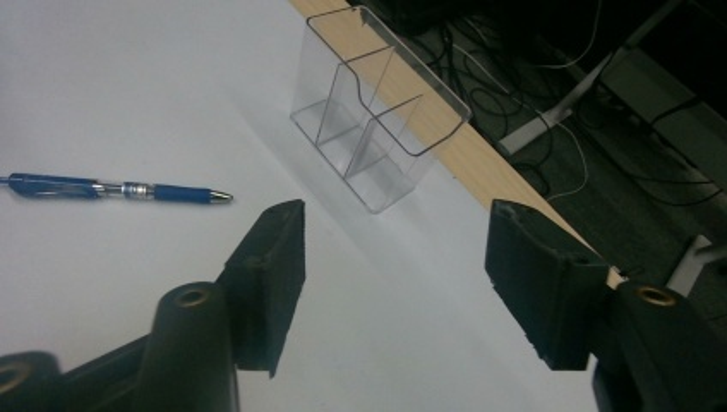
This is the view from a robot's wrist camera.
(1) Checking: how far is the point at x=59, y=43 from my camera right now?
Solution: 31.3 cm
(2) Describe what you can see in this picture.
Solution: A blue pen and an empty clear plastic organiser sit on a white surface, with your dark gripper fingers in front and cables on the floor beyond the table edge.
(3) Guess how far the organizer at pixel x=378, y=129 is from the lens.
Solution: 26.1 cm
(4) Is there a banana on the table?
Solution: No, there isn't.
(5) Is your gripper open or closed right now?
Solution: It is open.
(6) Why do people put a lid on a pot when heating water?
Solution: A lid keeps heat in, so the water boils faster.
